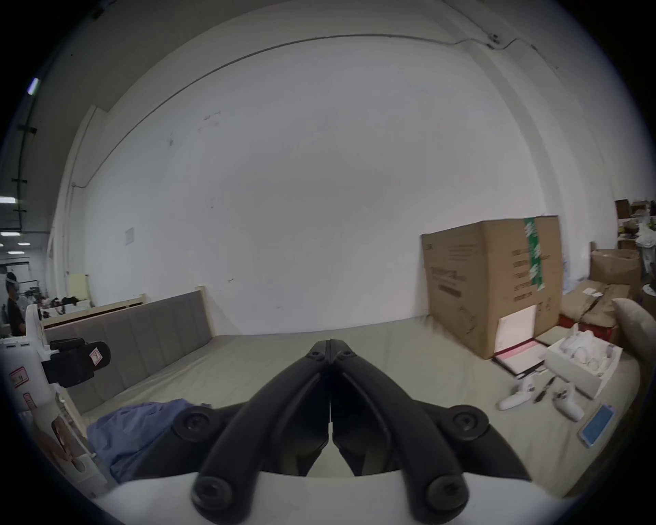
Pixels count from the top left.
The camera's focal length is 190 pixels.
Question: Am I right that the surface at (466, 346) is closer to the camera than the surface at (216, 139), or not? Answer yes or no.
Answer: Yes

Question: depth from camera for the surface at (313, 156)
No need to be exact.
Answer: About 44 in

Question: What's the distance to the surface at (446, 270) from the camera position? No need to be exact.
Answer: About 32 in

Question: Measure how far the surface at (304, 155) and the surface at (466, 346) are from each other. No need to be exact.
Answer: About 54 in

Question: camera to the surface at (255, 118) distance pls
No need to be exact.
Answer: About 45 in

Question: how far the surface at (313, 156) from the surface at (216, 139)
No need to be exact.
Answer: About 34 in

